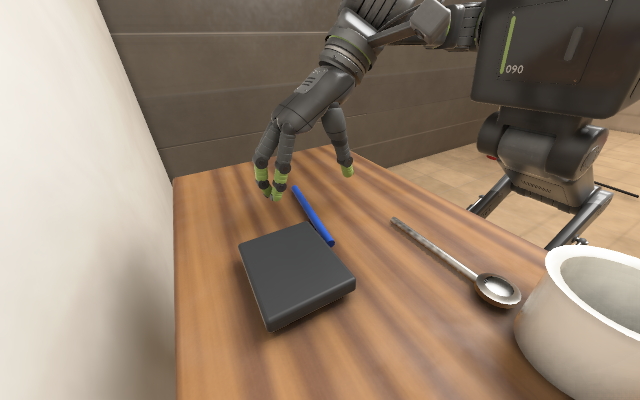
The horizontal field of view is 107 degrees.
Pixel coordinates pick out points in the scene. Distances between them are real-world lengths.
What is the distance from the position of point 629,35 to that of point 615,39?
0.015 m

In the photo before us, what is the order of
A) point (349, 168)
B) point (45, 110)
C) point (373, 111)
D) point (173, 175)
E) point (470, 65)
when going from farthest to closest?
point (470, 65), point (373, 111), point (173, 175), point (45, 110), point (349, 168)

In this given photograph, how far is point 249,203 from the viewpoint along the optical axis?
399mm

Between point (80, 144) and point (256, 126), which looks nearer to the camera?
point (80, 144)

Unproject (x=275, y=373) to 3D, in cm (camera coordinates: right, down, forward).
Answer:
(-3.4, 13.3, 18.5)

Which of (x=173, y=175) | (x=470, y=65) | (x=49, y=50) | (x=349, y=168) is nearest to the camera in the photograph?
(x=349, y=168)

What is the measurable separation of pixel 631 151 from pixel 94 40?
4.397 metres

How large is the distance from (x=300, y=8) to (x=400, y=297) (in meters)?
1.736

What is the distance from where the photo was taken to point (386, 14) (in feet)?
0.855

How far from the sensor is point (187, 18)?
1.221 meters

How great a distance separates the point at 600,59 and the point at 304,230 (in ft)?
1.996

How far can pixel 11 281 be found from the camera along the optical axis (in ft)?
0.849

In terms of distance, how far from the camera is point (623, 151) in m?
2.535

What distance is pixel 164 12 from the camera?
117.3cm

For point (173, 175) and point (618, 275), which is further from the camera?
point (173, 175)

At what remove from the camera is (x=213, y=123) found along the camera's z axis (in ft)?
4.890

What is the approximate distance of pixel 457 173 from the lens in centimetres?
224.5

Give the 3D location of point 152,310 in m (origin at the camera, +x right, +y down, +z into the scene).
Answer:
(-0.426, 0.281, 0.611)

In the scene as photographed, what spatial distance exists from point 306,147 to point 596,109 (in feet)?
5.140

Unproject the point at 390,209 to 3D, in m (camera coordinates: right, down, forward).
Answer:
(0.108, 0.015, 0.368)

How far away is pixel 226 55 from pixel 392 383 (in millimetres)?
1635

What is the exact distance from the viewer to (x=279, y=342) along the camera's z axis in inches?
8.04

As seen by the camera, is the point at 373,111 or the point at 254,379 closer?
the point at 254,379
